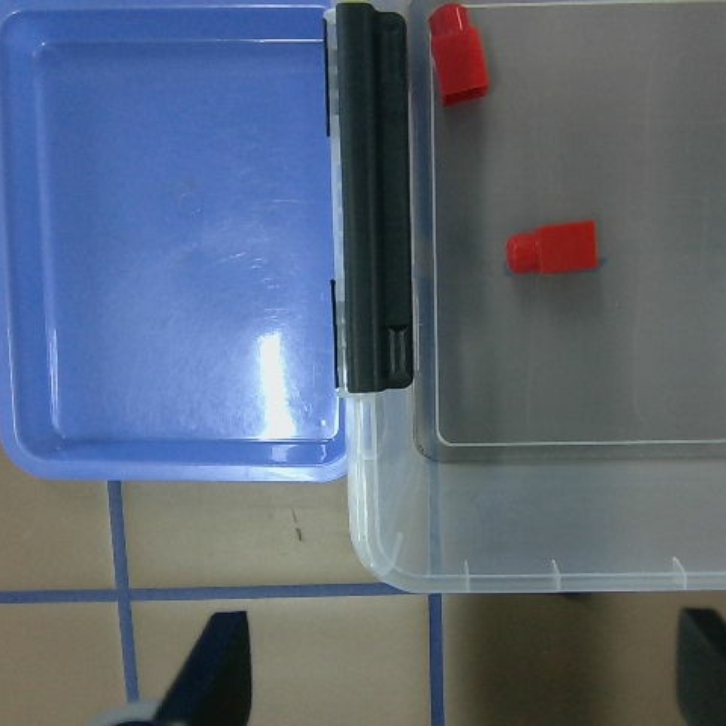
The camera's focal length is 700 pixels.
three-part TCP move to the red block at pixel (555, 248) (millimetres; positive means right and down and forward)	(+81, -102, +313)
